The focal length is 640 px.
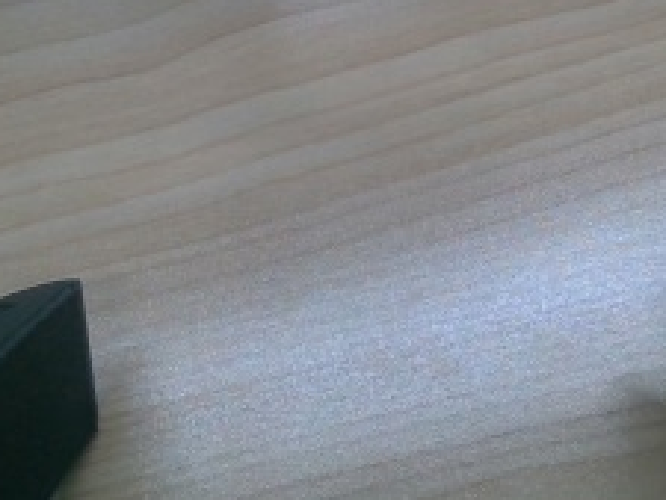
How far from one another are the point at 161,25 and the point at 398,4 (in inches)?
2.02

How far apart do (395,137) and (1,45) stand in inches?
3.36

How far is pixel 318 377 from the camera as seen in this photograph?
0.334ft

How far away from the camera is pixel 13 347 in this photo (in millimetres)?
69

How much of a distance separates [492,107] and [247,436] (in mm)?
78

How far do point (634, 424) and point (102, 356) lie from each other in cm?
8.5

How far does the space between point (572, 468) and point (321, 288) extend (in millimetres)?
48

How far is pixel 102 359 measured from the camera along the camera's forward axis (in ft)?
0.339

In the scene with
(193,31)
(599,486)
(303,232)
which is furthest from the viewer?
(193,31)

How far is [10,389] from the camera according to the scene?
0.068 m

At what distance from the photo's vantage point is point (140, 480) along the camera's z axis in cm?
9.4

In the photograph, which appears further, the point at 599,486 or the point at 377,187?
the point at 377,187

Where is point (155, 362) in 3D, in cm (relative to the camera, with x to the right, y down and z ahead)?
(-2.9, 1.8, 10.3)

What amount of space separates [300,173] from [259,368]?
1.50 inches

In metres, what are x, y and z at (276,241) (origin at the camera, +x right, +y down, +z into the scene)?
(-0.010, -0.002, 0.114)

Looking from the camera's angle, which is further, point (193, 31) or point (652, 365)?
point (193, 31)

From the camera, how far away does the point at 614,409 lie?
0.099 meters

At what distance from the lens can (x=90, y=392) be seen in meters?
0.089

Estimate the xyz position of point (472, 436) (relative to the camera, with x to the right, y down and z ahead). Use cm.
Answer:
(2.1, 2.9, 9.7)

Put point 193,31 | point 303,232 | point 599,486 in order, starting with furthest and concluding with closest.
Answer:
point 193,31, point 303,232, point 599,486

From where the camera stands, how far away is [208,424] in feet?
0.322

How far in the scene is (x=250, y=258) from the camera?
112 mm
